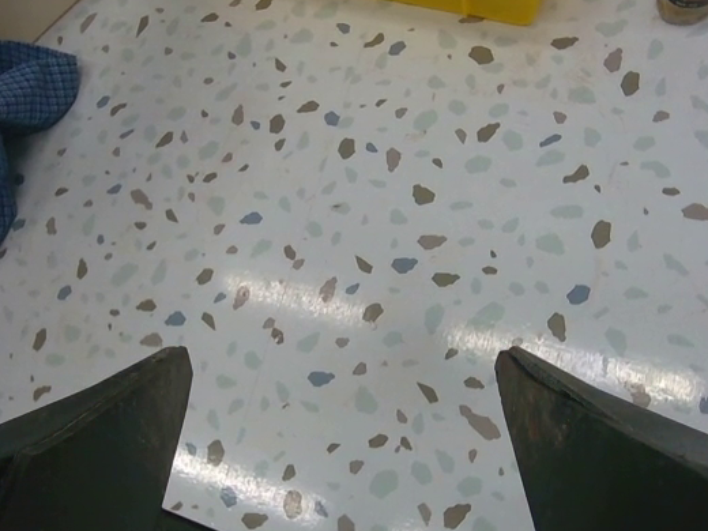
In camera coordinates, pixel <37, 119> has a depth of 20in.
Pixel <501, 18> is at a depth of 17in.
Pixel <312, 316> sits 16in from the camera.
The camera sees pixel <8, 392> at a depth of 18in.
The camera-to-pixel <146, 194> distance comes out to 19in.
